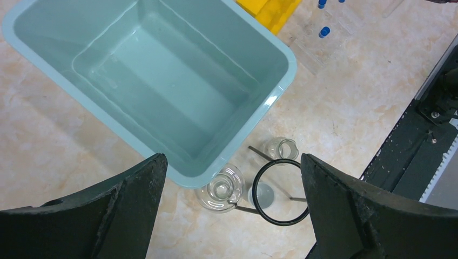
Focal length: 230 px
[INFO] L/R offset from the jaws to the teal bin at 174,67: 10.4 centimeters left.
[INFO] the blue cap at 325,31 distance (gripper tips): 42.7 centimeters.
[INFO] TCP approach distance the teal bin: 26.9 centimeters.
